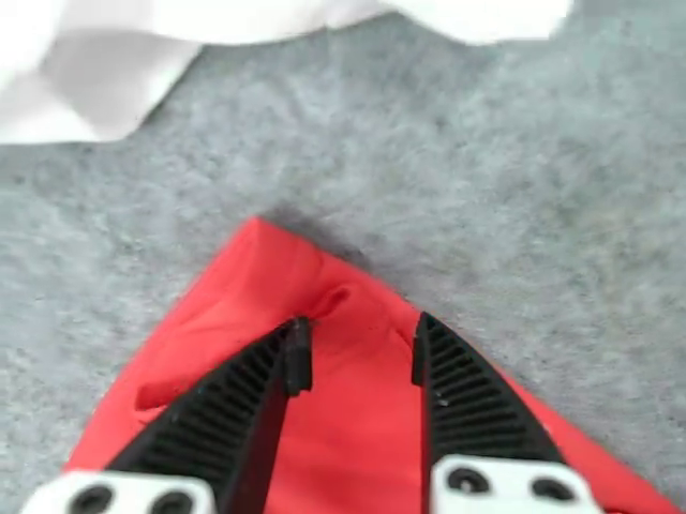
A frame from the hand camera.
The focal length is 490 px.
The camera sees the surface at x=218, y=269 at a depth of 0.126 m.
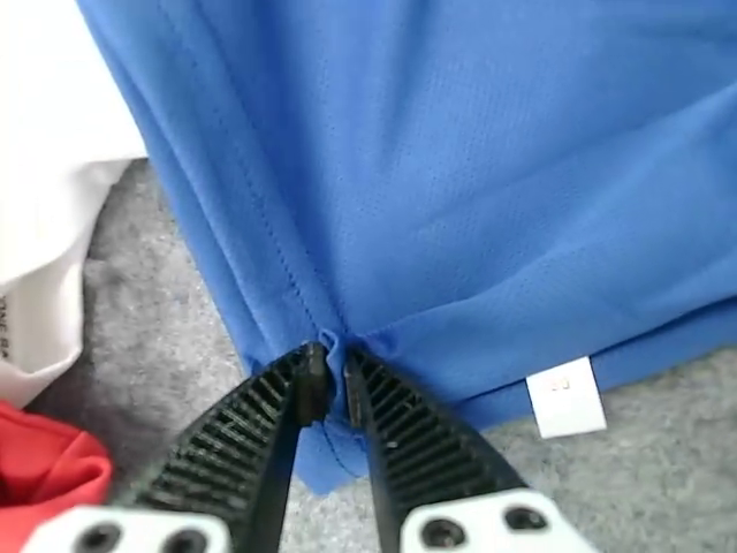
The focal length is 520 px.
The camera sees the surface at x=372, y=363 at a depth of 0.115 m.
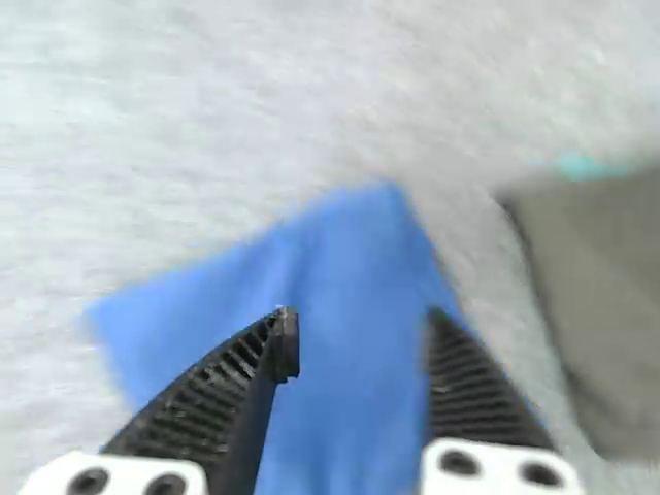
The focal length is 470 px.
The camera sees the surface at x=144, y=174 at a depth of 0.251 m.
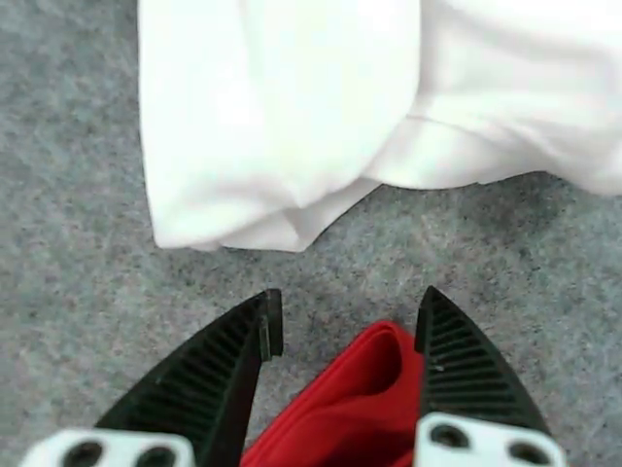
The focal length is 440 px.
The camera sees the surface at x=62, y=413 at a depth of 0.141 m.
